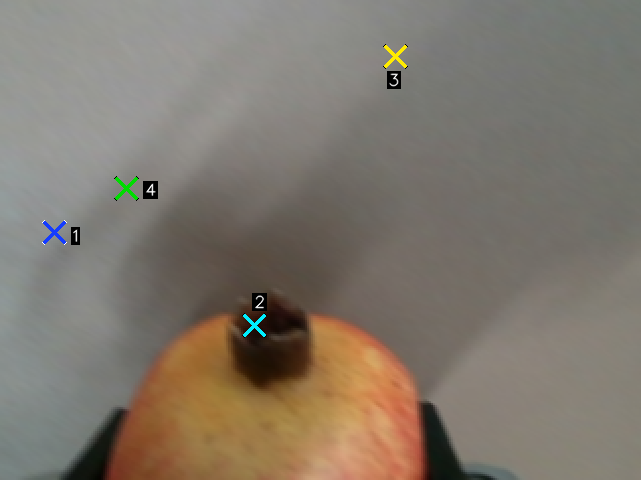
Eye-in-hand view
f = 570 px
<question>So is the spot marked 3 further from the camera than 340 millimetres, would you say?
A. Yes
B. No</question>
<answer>B</answer>
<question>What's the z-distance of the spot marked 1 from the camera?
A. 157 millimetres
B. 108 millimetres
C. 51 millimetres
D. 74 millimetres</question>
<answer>A</answer>
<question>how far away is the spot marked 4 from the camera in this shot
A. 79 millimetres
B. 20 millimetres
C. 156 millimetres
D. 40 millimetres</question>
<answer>C</answer>
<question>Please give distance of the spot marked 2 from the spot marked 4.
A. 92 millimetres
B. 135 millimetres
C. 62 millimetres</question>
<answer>C</answer>
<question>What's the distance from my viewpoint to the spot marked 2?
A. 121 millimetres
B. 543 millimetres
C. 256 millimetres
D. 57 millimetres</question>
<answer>A</answer>
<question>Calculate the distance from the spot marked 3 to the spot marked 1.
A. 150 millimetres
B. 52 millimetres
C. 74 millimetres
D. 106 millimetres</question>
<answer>D</answer>
